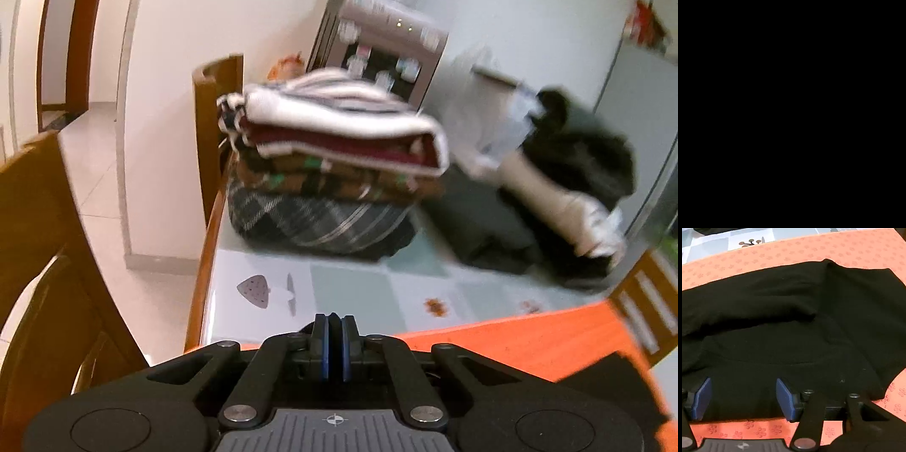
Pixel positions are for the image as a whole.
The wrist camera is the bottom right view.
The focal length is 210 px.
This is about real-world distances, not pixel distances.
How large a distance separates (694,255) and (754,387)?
34.1cm

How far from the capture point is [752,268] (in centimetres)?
35.9

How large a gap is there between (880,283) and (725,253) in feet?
0.987

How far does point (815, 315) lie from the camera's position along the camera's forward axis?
0.255 m

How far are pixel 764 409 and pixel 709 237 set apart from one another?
1.373 feet

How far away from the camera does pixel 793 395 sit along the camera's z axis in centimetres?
10.1

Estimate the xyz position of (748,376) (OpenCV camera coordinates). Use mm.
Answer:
(-51, 42, 234)

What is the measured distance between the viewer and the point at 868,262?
36.2 centimetres

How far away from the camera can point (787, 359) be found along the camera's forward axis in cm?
23.9

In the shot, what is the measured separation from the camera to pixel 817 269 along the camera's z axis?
0.955 feet

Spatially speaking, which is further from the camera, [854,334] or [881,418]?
[854,334]

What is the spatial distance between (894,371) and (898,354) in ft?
0.082

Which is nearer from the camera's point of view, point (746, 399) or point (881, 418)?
point (881, 418)

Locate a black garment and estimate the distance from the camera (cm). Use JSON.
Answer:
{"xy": [750, 339], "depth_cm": 25.0}

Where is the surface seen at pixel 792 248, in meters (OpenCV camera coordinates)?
(0.003, -0.178, 0.385)

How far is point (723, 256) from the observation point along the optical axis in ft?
1.250

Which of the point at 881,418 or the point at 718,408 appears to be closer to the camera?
the point at 881,418

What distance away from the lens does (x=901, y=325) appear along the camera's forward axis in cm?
27.8
